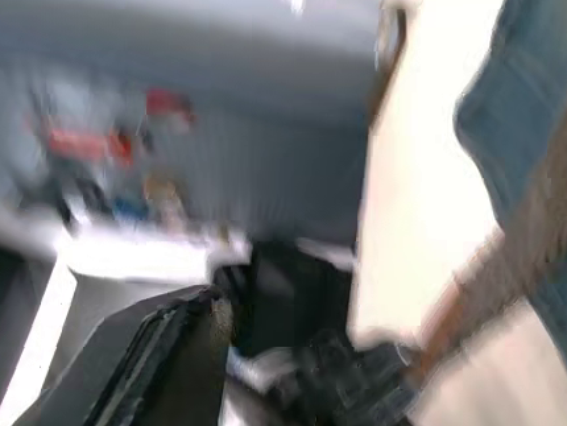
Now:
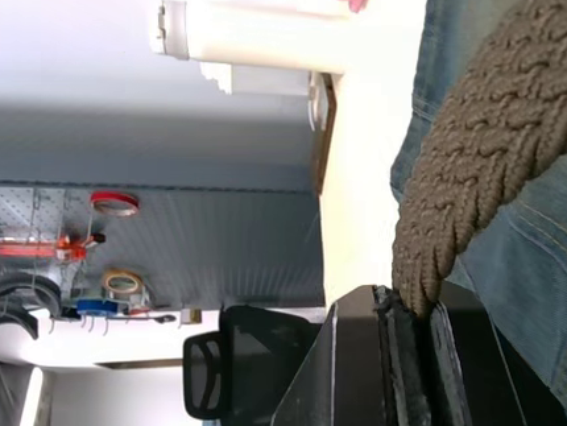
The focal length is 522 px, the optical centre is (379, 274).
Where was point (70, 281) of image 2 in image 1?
[111, 176]
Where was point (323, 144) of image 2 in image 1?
[385, 81]
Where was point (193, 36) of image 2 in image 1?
out of view
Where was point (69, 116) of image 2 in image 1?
[137, 10]
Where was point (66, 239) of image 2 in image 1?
[114, 135]
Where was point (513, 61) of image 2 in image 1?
moved
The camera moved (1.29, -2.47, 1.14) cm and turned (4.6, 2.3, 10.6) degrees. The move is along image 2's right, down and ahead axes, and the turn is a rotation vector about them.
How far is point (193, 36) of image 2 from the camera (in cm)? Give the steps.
Same point in image 1: out of view, so can't triangulate
Depth ~ 55.4 cm
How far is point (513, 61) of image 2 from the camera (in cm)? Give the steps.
Same point in image 1: it moved, so can't triangulate
Depth ~ 6.8 cm
